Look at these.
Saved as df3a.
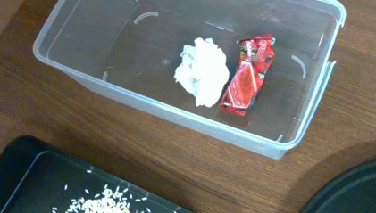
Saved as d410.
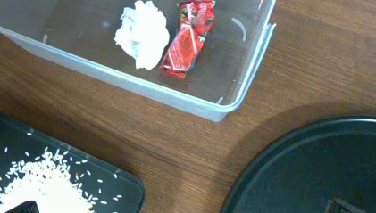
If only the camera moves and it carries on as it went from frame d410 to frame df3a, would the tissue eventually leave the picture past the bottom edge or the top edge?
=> the bottom edge
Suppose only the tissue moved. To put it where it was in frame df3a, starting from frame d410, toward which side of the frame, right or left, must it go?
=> right
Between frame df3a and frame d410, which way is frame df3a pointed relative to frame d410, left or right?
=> left
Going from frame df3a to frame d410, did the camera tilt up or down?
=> down
